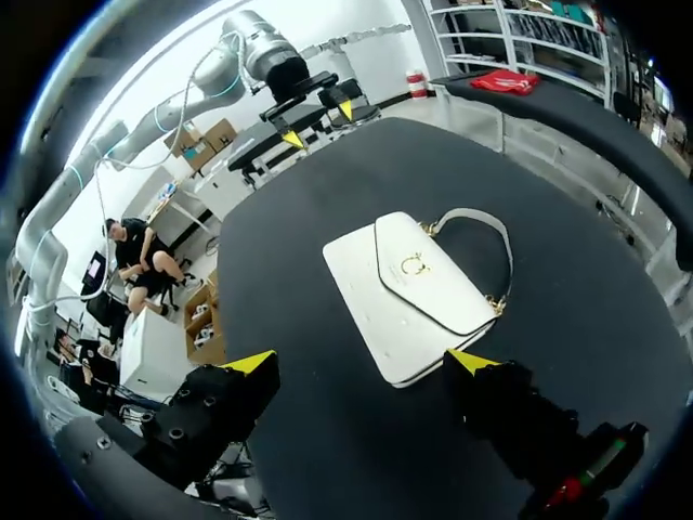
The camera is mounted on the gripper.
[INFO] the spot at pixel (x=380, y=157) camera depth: 0.519m
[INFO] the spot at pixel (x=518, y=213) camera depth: 0.305m
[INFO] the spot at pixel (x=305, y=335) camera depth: 0.314m
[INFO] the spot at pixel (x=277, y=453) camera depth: 0.221m
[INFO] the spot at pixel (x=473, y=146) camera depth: 0.435m
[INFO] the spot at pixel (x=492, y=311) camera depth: 0.202m
